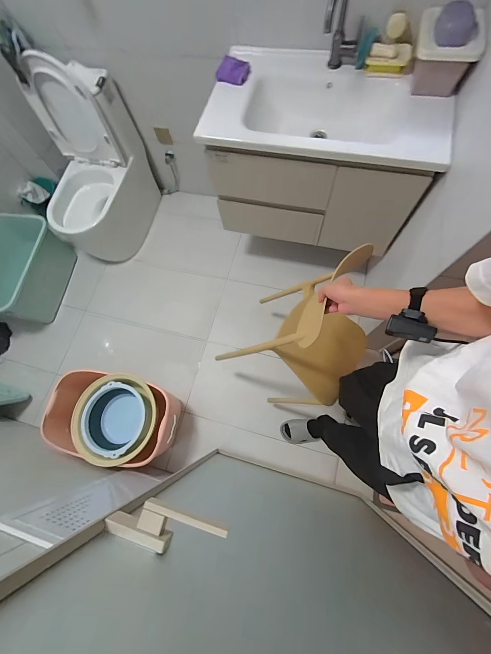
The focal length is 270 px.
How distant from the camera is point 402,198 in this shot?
3.026ft

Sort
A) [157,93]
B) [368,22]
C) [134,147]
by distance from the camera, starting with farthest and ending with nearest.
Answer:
[134,147] → [157,93] → [368,22]

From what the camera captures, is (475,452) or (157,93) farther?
(157,93)

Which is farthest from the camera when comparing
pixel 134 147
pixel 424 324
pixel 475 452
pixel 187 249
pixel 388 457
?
pixel 187 249

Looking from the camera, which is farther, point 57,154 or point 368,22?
point 57,154

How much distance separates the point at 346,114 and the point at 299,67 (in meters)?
0.221

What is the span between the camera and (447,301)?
432mm

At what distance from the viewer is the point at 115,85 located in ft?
4.025

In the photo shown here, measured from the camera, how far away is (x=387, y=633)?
1.304 feet

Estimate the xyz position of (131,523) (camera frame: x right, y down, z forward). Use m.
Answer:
(-0.177, 0.305, 0.425)

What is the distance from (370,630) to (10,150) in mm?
2186

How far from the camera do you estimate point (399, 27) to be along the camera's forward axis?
2.809ft

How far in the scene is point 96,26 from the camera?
1.053 m

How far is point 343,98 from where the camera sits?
945 mm

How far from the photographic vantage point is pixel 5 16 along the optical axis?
3.331ft

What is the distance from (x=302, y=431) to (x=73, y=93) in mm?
1729

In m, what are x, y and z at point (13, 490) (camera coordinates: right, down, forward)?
(-0.623, 0.440, 0.736)

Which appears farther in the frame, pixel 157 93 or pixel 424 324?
pixel 157 93

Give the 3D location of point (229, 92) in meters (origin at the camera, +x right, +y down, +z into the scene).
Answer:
(-0.056, -0.822, 0.958)

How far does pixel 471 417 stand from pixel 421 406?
68 millimetres

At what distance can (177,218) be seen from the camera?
1.795 metres

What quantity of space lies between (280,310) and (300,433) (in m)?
0.643

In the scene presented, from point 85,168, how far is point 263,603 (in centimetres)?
182.7
